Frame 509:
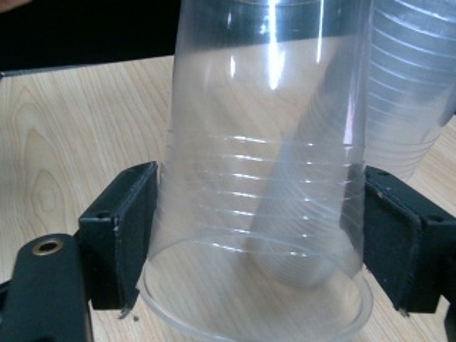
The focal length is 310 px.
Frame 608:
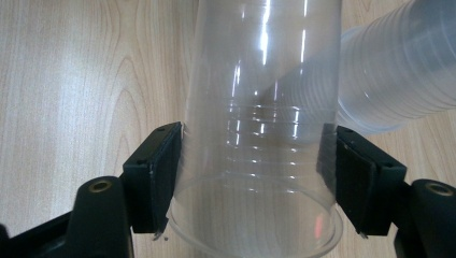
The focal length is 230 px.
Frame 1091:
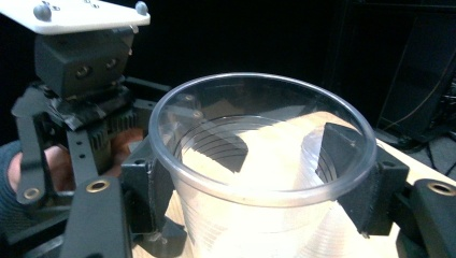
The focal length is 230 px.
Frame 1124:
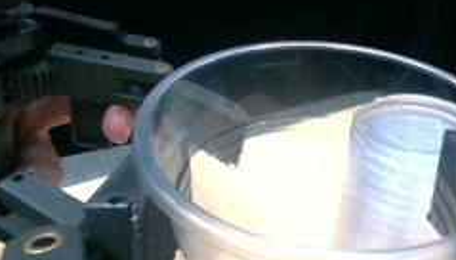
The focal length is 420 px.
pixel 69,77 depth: 17.1 cm.
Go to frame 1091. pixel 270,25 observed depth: 101.1 cm.
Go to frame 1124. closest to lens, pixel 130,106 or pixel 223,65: Pixel 223,65.
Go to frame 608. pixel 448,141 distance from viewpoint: 29.2 cm.
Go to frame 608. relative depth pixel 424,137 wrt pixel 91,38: 9.2 cm.
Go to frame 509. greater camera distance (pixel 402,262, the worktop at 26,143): The worktop at 26,143.
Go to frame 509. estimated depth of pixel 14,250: 20.6 cm.
